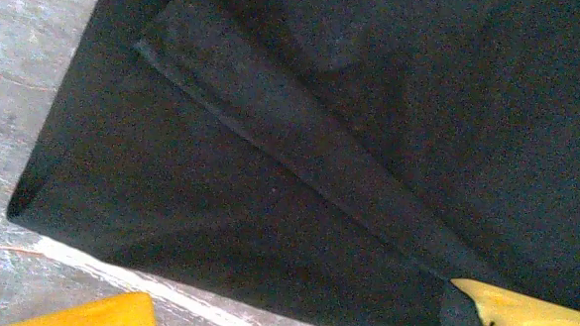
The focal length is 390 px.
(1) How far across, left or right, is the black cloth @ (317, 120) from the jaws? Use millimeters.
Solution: 10 millimeters right
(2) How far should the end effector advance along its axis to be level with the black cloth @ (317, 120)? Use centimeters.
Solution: about 12.1 centimeters
